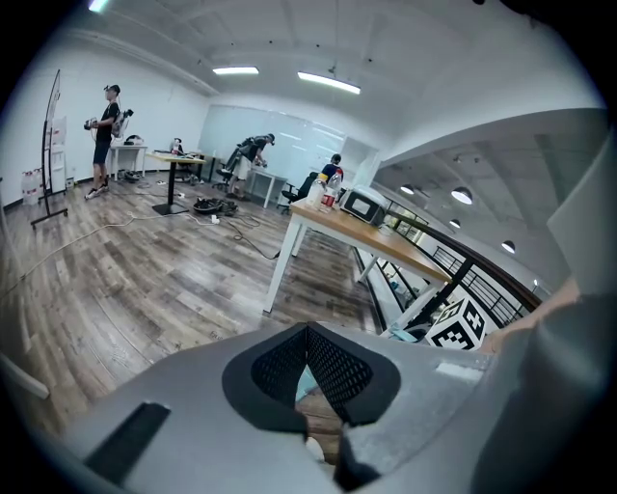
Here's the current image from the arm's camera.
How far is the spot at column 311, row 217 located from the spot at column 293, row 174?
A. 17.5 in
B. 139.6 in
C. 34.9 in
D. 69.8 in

B. 139.6 in

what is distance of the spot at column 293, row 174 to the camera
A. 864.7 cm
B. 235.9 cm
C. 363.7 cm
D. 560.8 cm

C. 363.7 cm

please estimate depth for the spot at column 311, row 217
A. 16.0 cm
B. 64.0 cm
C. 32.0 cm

B. 64.0 cm

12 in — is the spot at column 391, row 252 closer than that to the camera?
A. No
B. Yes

A. No

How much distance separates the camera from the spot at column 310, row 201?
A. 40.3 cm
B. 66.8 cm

B. 66.8 cm

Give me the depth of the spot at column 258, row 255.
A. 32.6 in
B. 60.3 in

B. 60.3 in

